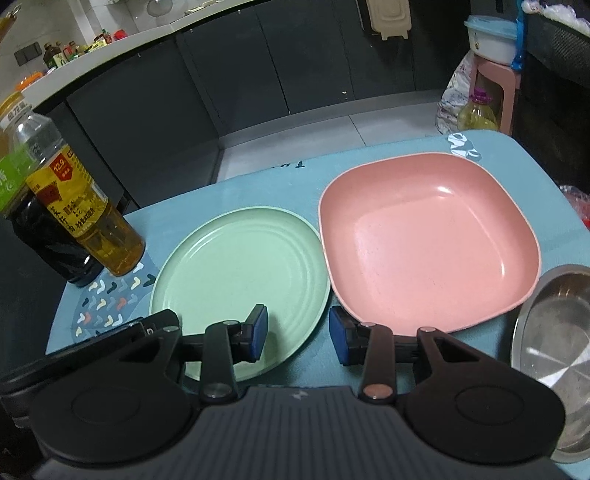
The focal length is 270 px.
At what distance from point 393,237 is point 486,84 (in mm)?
937

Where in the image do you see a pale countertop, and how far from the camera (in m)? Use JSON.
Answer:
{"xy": [111, 48], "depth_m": 0.478}

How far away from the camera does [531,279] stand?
11.5cm

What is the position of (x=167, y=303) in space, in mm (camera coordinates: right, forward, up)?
(-104, 201, -47)

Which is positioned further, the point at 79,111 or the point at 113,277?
the point at 79,111

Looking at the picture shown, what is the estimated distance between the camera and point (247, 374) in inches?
5.88

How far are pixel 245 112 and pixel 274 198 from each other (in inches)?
47.26

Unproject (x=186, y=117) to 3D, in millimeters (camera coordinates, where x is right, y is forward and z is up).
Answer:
(-466, 995, 534)

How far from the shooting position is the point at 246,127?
1.321 metres

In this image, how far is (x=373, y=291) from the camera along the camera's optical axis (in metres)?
0.170

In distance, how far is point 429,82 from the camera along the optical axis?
1126mm

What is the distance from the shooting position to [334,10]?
0.866 meters

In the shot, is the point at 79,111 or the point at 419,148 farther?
the point at 79,111

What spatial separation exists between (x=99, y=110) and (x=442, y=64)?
1466 mm

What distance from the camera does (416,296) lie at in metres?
0.160

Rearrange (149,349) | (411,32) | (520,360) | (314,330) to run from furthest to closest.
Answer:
1. (411,32)
2. (314,330)
3. (520,360)
4. (149,349)

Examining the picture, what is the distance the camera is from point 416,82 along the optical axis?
1136 mm

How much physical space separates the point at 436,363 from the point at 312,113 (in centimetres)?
141.7
